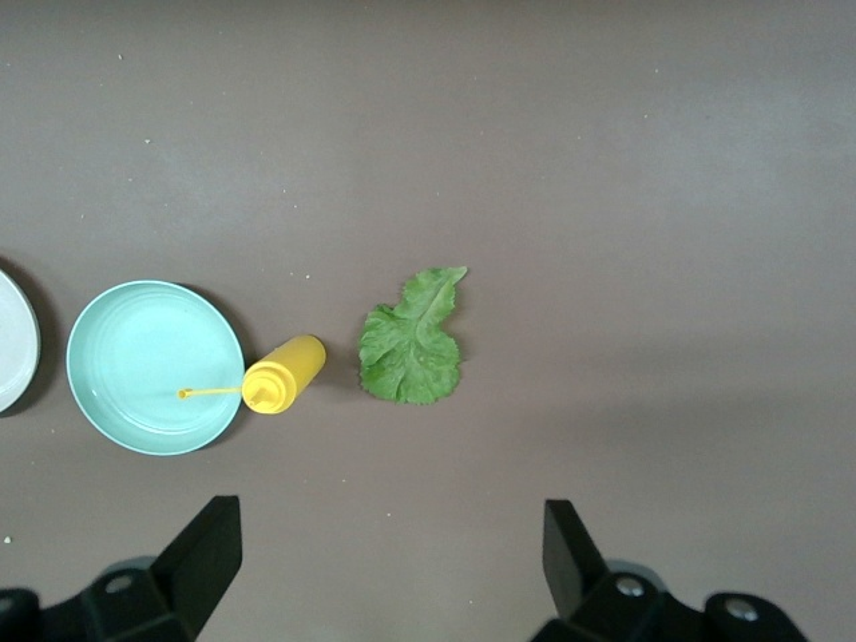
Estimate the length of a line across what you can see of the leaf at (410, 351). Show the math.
True size ≈ 14.5 cm
Opposite edges: (407, 403), (415, 275)
Size in pixels = √((415 − 407)² + (403 − 275)²) = 128 px
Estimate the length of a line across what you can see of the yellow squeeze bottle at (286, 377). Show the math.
True size ≈ 4.4 cm
Opposite edges: (270, 354), (298, 394)
Size in pixels = √((298 − 270)² + (394 − 354)²) = 49 px
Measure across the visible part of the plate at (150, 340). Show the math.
True size ≈ 19.6 cm
Opposite edges: (155, 281), (155, 454)
Size in pixels = 454 − 281 = 173 px
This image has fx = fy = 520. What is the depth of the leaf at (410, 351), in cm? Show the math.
Depth = focal length × true size ÷ size in pixels = 520 × 14.5 ÷ 128 = 58.9 cm
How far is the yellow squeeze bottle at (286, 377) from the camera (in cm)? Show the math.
Depth = focal length × true size ÷ size in pixels = 520 × 4.4 ÷ 49 = 46.7 cm
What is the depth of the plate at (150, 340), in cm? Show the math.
Depth = focal length × true size ÷ size in pixels = 520 × 19.6 ÷ 173 = 58.9 cm
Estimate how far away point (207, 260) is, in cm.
57.3
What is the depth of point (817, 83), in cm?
53.6
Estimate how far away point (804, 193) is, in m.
0.553
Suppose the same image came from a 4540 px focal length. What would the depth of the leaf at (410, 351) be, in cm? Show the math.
Depth = focal length × true size ÷ size in pixels = 4540 × 14.5 ÷ 128 = 514.3 cm
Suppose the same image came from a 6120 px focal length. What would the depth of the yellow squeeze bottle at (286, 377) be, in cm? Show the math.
Depth = focal length × true size ÷ size in pixels = 6120 × 4.4 ÷ 49 = 549.6 cm
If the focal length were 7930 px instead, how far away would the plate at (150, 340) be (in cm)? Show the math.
Depth = focal length × true size ÷ size in pixels = 7930 × 19.6 ÷ 173 = 898.4 cm
